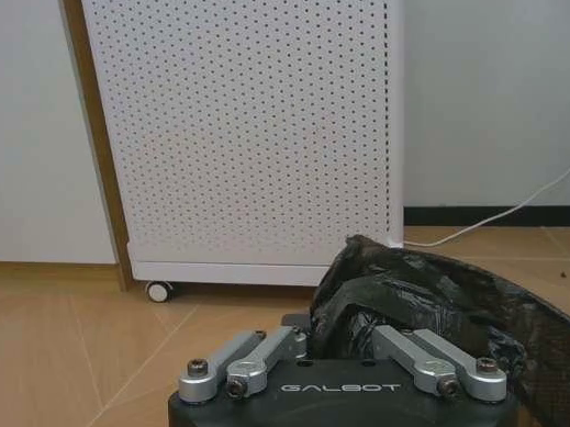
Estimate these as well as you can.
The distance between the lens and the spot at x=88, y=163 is 0.903 meters.
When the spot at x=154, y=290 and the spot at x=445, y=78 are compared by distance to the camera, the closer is the spot at x=154, y=290.
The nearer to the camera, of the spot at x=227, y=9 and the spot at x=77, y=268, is the spot at x=227, y=9.
